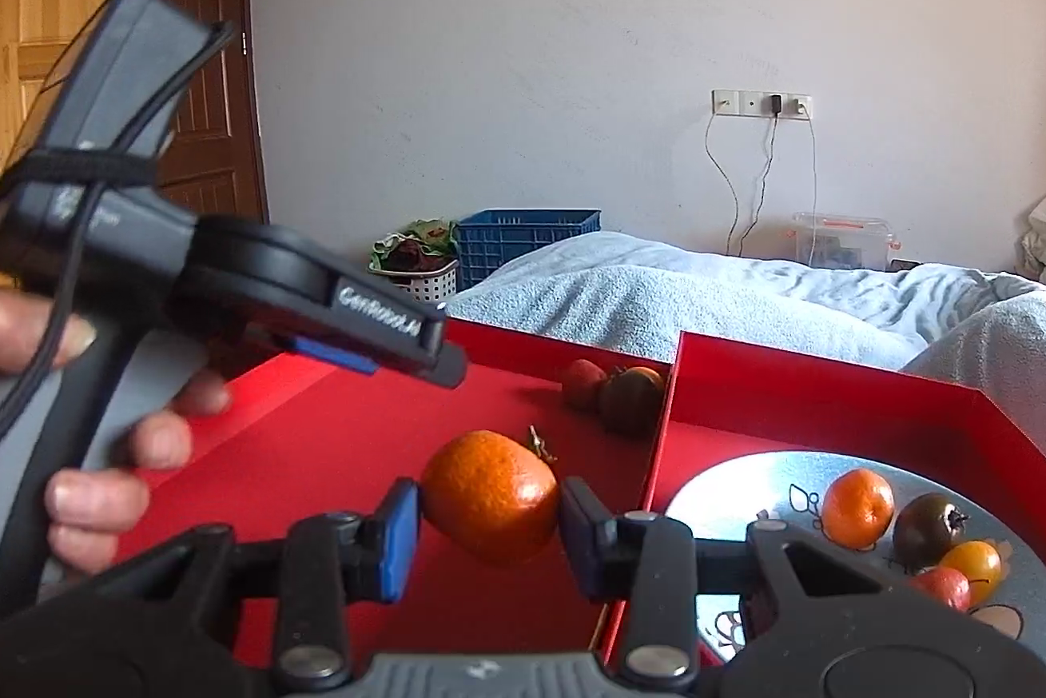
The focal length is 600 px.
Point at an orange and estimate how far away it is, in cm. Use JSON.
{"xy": [491, 497], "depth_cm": 12.8}
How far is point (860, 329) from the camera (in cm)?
55.6
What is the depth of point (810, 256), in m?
1.643
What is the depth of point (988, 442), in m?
0.283
